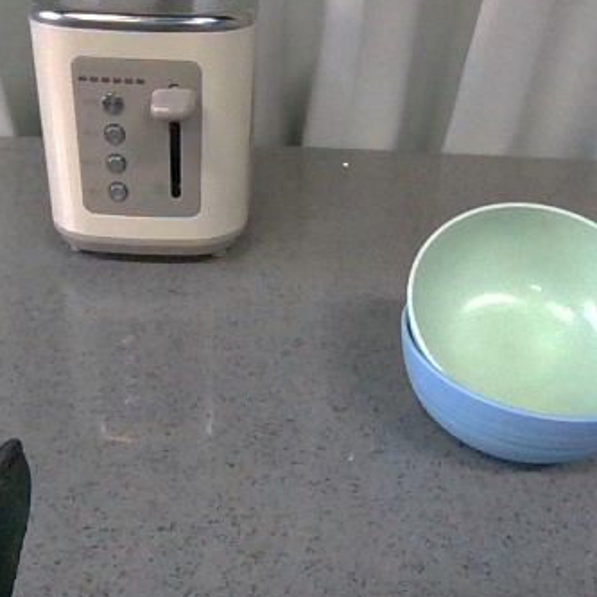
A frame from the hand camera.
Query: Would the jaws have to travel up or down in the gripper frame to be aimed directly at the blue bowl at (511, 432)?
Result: down
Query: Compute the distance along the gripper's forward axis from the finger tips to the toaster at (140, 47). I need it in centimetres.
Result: 39.5 centimetres
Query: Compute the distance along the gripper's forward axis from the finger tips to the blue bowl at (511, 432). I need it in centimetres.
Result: 18.7 centimetres
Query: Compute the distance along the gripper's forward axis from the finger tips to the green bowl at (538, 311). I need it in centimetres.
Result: 29.5 centimetres
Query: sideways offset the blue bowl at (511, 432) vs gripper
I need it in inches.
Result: 4.5 inches to the right
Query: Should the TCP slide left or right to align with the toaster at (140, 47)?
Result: left
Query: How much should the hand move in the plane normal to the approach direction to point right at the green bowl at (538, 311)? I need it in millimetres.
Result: 163 millimetres to the right, 142 millimetres down
